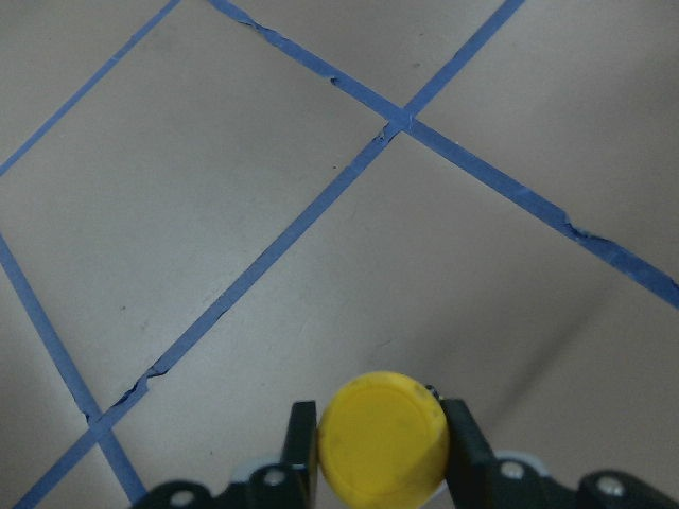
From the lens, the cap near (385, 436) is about 14.0 cm away.
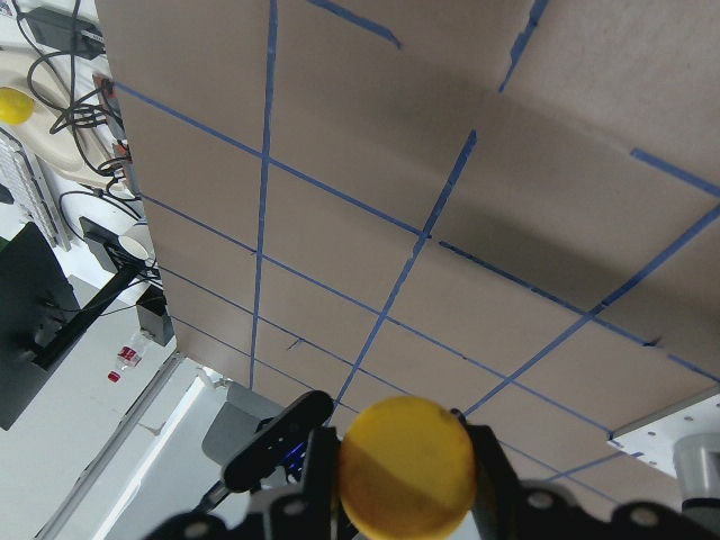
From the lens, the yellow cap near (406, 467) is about 13.6 cm away.
